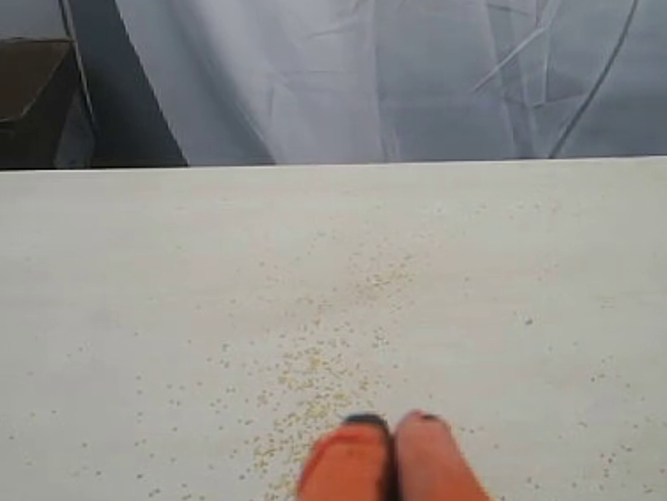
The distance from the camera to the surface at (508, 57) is 85.2 cm.
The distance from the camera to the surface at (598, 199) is 63.5 cm.
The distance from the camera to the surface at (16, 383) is 49.2 cm.
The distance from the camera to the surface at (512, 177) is 67.9 cm.
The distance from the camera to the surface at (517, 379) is 45.4 cm.
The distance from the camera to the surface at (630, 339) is 47.7 cm.
